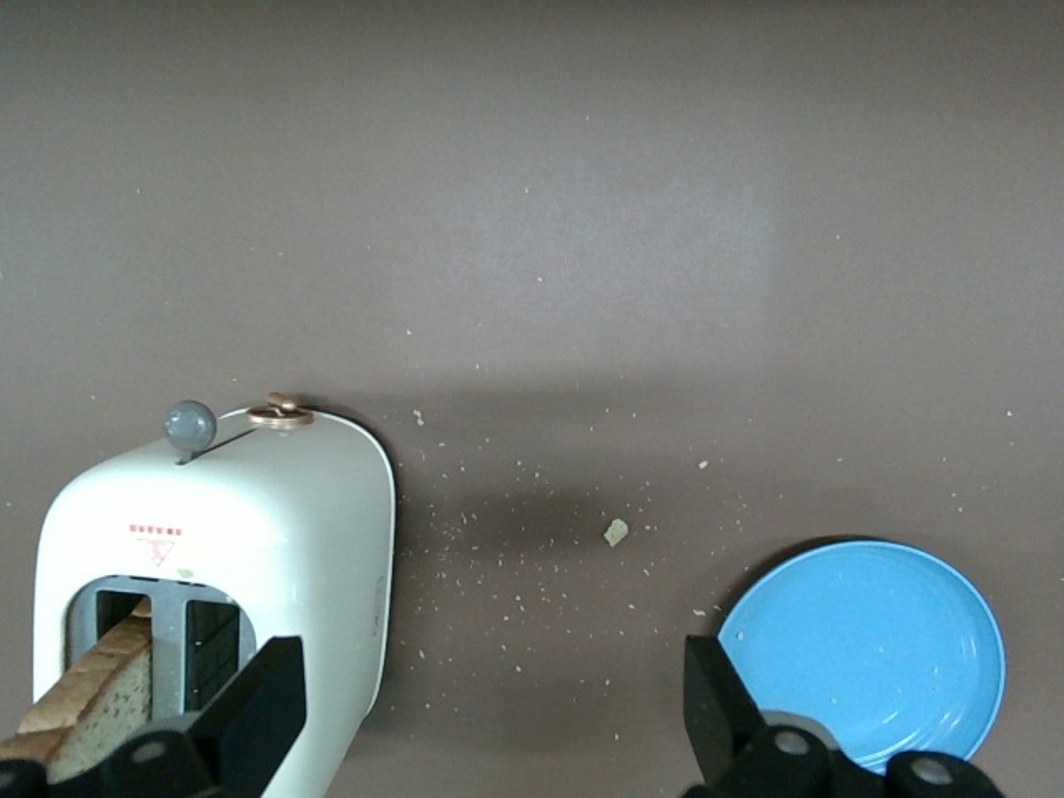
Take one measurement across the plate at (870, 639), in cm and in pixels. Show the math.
Actual size ≈ 18.3 cm
Opposite edges: (758, 582), (994, 714)
Size in the image = √((994 − 758)² + (714 − 582)²) = 270 px
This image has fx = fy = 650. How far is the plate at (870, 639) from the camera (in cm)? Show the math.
Distance = focal length × actual size ÷ size in the image = 650 × 18.3 ÷ 270 = 44.1 cm
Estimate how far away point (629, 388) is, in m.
0.430
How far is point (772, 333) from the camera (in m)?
0.422
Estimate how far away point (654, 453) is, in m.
0.436
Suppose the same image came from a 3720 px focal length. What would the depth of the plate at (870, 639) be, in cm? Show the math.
Distance = focal length × actual size ÷ size in the image = 3720 × 18.3 ÷ 270 = 252.1 cm
